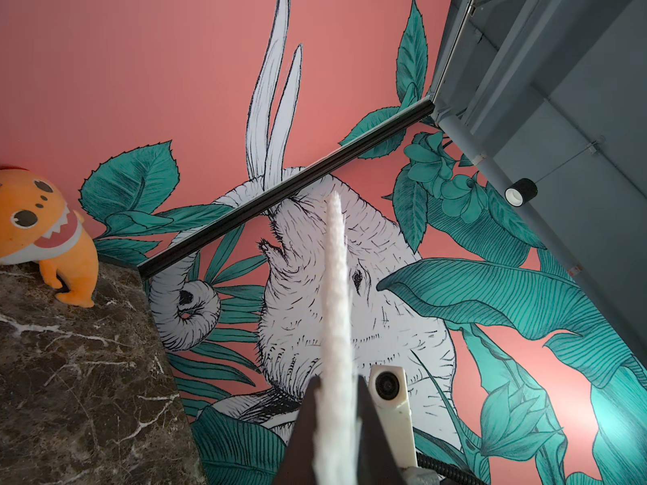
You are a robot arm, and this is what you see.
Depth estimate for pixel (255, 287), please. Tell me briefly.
Pixel (255, 287) is at a depth of 29.6 in.

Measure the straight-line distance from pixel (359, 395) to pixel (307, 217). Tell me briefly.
The vector from pixel (359, 395) to pixel (307, 217) has a length of 28.3 in.

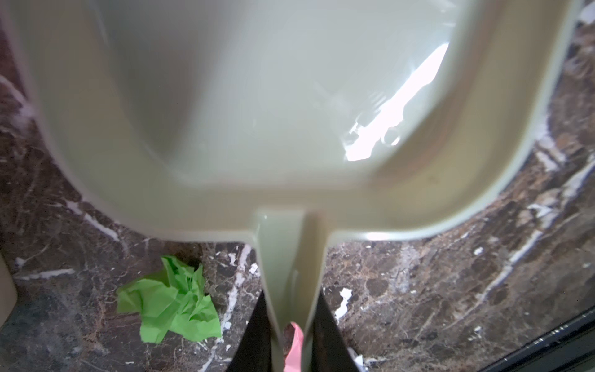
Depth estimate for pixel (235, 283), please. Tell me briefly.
Pixel (235, 283) is at a depth of 6.2 in.

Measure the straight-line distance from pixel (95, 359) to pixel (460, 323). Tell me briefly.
The vector from pixel (95, 359) to pixel (460, 323) has a length of 13.0 in.

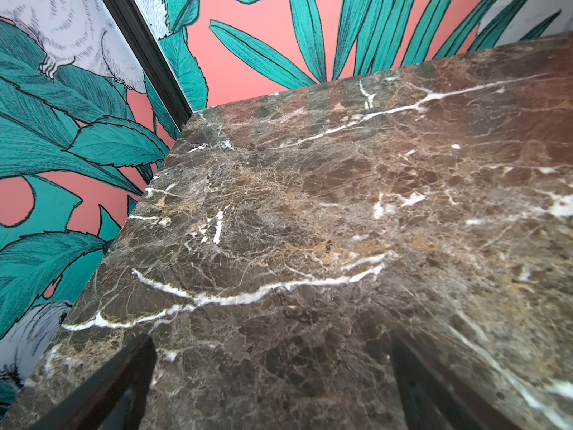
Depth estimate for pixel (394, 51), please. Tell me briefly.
Pixel (394, 51) is at a depth of 14.3 in.

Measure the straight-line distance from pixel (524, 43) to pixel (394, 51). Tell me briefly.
The vector from pixel (524, 43) to pixel (394, 51) has a length of 5.6 in.

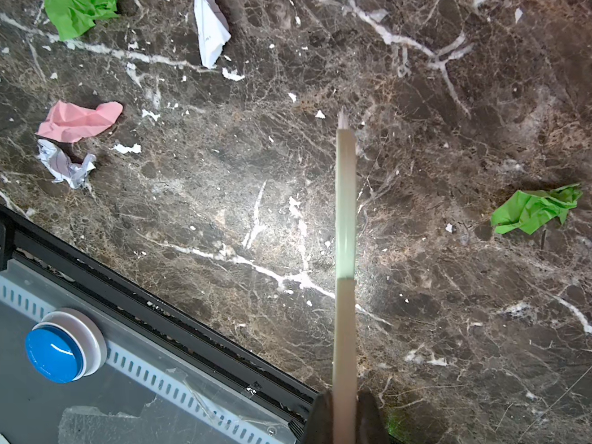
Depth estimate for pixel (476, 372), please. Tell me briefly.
Pixel (476, 372) is at a depth of 10.9 in.

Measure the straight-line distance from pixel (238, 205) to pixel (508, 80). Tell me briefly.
The vector from pixel (238, 205) to pixel (508, 80) has a length of 10.1 in.

